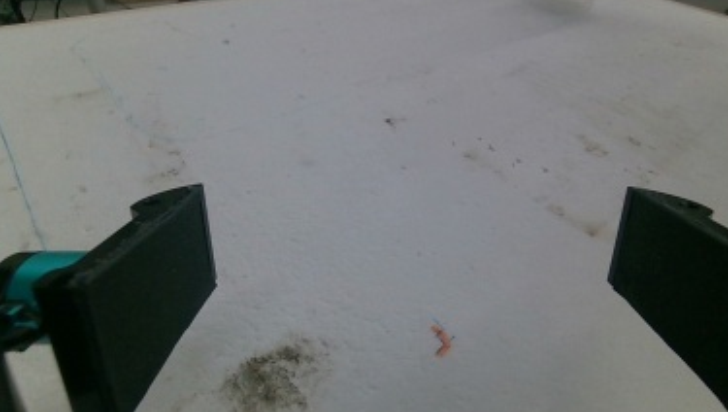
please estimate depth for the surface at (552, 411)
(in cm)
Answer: 12.4 centimeters
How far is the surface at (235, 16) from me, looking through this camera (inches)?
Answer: 14.0 inches
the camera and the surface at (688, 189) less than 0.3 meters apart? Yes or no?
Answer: Yes
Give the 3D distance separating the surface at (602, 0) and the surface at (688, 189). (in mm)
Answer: 378 millimeters
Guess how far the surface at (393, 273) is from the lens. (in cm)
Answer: 15.9 centimeters
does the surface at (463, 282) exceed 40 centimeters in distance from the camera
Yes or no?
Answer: No
